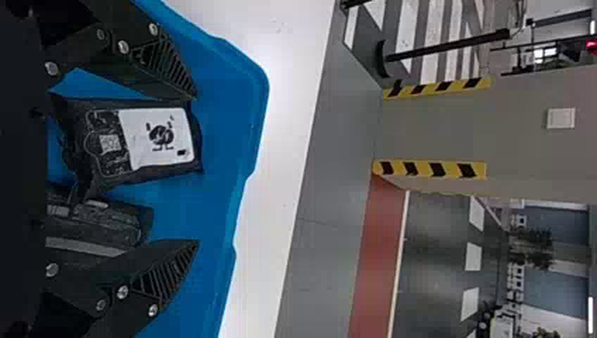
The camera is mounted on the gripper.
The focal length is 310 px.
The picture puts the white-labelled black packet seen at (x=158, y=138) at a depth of 27.7cm.
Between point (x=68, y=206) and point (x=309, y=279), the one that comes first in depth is point (x=68, y=206).
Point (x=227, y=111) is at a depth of 35.4cm.
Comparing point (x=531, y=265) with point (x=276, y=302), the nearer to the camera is point (x=276, y=302).
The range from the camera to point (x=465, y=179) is 213.4cm.
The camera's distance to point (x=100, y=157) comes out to 23.9cm.
